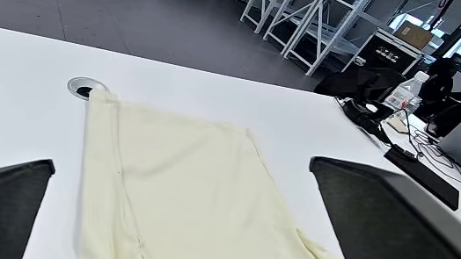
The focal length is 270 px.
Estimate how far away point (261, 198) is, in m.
0.39
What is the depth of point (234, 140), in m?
0.46
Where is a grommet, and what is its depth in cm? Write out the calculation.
Position in the image: (80, 87)
Endpoints: (68, 88), (107, 88)
Apparent span = 107 - 68 = 39 px
Actual span ≈ 5.4 cm
Depth = focal length × actual span / apparent span = 270 × 5.4 / 39 = 37.4 cm
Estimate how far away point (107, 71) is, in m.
0.43
